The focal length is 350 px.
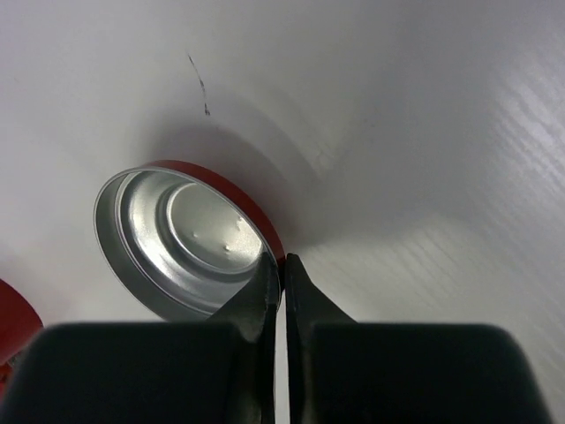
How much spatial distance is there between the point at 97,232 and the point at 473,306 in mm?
171

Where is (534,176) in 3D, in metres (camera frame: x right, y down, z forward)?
(0.076, -0.012, 0.105)

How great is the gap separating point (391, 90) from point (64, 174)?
0.187 metres

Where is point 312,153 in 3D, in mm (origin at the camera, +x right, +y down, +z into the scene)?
(10, -23, 130)

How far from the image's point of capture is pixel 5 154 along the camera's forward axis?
213 mm

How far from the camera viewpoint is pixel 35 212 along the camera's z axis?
0.770 ft

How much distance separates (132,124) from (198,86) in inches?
1.73

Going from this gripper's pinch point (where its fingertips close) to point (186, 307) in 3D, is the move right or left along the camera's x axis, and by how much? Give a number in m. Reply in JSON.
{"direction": "left", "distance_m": 0.051}

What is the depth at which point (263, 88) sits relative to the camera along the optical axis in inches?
4.90

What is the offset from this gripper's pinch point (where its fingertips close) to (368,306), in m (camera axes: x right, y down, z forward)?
(0.039, 0.022, 0.009)

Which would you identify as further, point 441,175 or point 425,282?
point 425,282

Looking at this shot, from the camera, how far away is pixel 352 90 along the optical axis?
0.113 meters

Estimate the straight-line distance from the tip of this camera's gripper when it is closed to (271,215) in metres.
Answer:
0.020

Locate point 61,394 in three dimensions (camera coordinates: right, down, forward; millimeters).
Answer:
(-19, 15, 30)

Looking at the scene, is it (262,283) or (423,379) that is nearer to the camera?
(423,379)

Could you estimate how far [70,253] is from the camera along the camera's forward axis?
245 millimetres

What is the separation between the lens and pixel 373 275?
0.148 meters

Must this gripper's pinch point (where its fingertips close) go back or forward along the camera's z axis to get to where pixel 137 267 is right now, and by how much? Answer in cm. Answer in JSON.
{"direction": "forward", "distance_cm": 3.2}

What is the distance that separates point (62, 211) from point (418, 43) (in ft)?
0.735

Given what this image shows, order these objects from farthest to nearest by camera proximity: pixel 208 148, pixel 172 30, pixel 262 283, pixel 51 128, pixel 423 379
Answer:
1. pixel 51 128
2. pixel 208 148
3. pixel 172 30
4. pixel 262 283
5. pixel 423 379

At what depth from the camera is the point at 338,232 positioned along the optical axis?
0.144 m

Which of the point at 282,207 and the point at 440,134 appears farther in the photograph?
the point at 282,207

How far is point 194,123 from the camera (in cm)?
14.4

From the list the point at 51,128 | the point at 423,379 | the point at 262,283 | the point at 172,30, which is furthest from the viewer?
the point at 51,128

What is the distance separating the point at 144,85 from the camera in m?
0.145

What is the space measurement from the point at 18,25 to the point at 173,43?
0.280 feet

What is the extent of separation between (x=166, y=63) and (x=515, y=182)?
132mm
